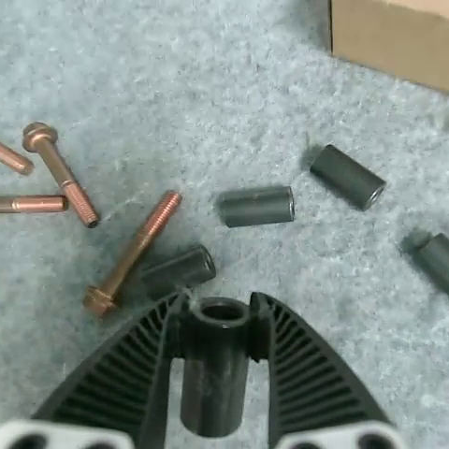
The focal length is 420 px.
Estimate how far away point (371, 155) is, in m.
0.21
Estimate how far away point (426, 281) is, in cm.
19.2
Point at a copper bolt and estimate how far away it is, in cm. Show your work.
Pixel: (100, 299)
Endpoints: (91, 310), (182, 198)
Size in pixels = √((182 − 91)² + (310 − 198)²) = 144 px
Actual size ≈ 7.3 cm
Distance from the camera = focal length × actual size / size in pixels = 420 × 7.3 / 144 = 21.3 cm
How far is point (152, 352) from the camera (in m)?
0.10
